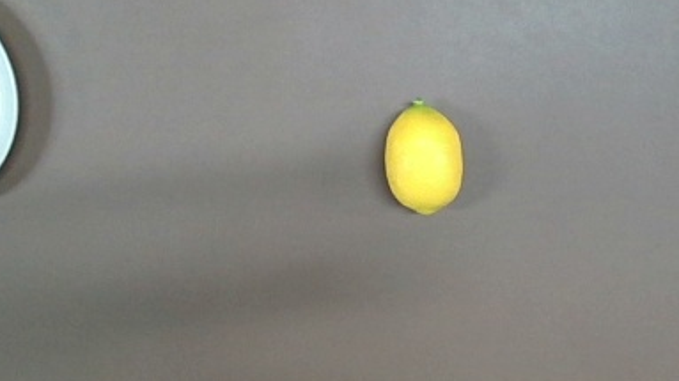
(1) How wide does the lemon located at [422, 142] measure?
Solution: Around 6.0 cm
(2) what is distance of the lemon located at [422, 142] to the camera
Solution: Around 52.8 cm
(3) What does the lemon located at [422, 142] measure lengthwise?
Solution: Around 8.9 cm
